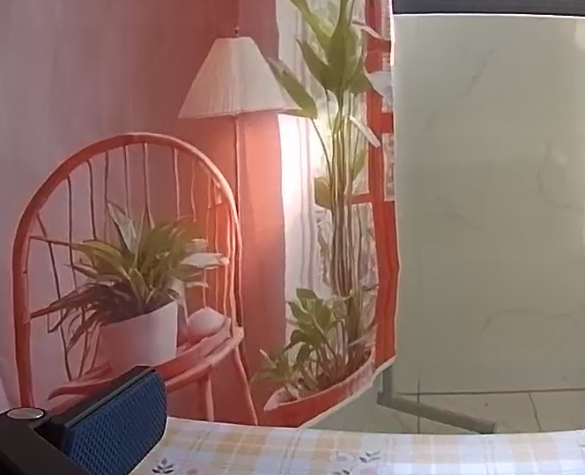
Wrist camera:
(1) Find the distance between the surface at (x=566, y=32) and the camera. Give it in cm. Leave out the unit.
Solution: 142.5
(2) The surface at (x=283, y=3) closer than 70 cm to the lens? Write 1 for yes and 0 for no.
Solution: 0
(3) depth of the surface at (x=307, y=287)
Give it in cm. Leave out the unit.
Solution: 123.4
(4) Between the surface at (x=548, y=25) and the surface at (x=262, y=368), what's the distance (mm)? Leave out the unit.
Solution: 1024
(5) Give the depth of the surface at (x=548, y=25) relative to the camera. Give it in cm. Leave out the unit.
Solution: 142.9
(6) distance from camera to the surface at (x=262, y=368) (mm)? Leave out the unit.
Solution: 1163
